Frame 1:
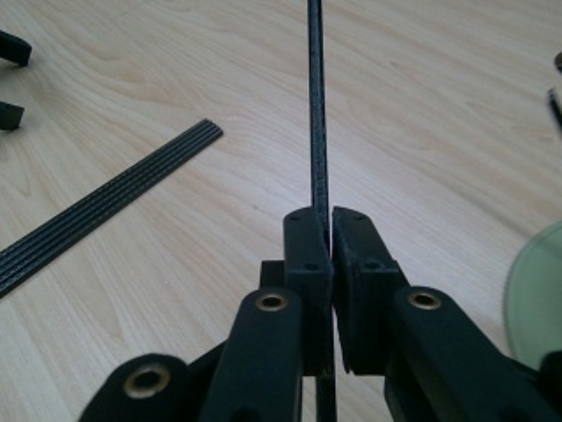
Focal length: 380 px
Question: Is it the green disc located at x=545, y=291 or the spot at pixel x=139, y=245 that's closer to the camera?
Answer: the green disc located at x=545, y=291

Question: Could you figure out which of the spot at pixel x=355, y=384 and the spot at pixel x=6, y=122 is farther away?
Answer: the spot at pixel x=6, y=122

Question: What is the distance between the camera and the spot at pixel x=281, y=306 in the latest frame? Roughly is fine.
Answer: 0.07 metres

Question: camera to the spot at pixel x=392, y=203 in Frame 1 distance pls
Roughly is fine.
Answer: 0.25 metres

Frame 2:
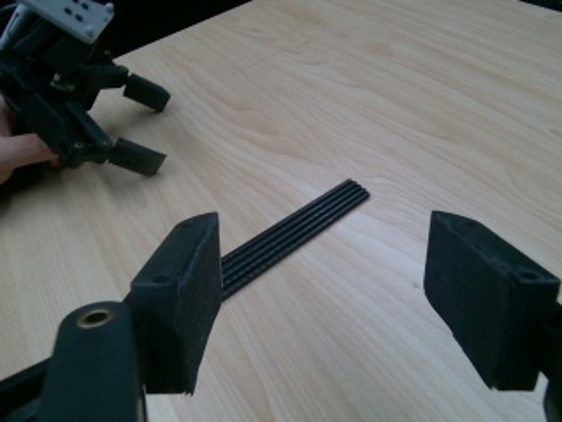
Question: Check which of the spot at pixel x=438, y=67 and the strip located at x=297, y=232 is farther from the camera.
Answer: the spot at pixel x=438, y=67

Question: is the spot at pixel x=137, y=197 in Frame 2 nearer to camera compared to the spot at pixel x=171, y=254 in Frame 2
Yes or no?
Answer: no

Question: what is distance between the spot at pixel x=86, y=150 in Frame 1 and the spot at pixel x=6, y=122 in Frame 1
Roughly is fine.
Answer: 0.07 metres

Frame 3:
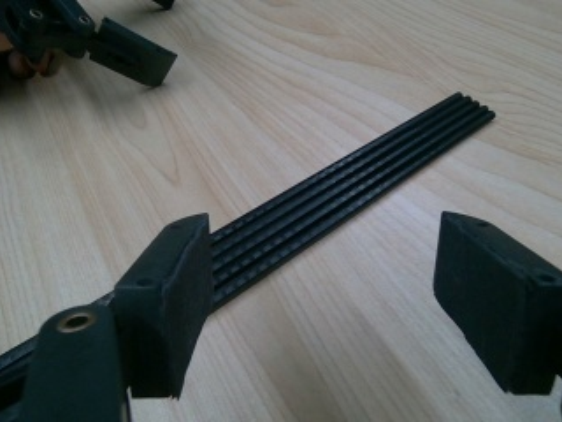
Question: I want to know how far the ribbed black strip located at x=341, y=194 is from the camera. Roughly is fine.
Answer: 0.16 metres

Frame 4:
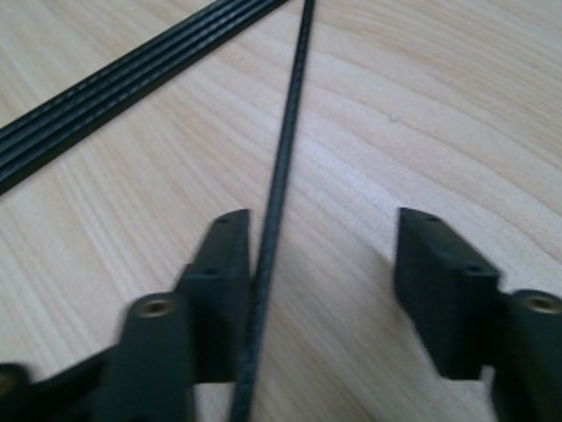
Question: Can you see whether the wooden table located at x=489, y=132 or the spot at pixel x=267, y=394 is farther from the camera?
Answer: the wooden table located at x=489, y=132

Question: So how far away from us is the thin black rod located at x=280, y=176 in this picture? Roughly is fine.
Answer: 0.13 metres

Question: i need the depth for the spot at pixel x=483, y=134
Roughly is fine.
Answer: 0.13 metres

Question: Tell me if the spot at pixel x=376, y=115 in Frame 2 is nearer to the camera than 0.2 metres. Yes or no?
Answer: no

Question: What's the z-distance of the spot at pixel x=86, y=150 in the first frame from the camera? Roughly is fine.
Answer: 0.31 metres

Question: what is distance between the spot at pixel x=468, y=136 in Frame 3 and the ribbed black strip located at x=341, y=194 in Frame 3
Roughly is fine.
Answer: 0.07 metres

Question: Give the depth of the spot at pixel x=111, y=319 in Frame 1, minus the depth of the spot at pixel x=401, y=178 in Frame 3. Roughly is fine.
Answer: 0.06 metres

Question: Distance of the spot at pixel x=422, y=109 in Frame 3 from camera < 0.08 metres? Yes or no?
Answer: no

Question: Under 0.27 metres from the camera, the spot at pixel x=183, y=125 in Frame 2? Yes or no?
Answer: no

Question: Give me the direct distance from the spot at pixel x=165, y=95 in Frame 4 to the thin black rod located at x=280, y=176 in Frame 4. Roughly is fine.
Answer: 0.06 metres

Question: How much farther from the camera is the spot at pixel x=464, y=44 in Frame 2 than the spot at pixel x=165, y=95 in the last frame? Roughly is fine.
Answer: 0.24 metres

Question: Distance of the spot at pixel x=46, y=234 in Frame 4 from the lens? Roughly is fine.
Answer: 0.12 metres

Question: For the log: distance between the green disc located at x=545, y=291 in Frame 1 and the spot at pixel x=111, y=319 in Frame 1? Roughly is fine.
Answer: 0.25 metres

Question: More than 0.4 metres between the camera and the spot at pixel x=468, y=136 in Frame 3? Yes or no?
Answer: no

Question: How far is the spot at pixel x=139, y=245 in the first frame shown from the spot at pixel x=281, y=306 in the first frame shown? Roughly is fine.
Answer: 0.21 metres

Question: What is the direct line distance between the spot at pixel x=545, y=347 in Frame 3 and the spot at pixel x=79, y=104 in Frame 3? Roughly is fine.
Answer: 0.24 metres

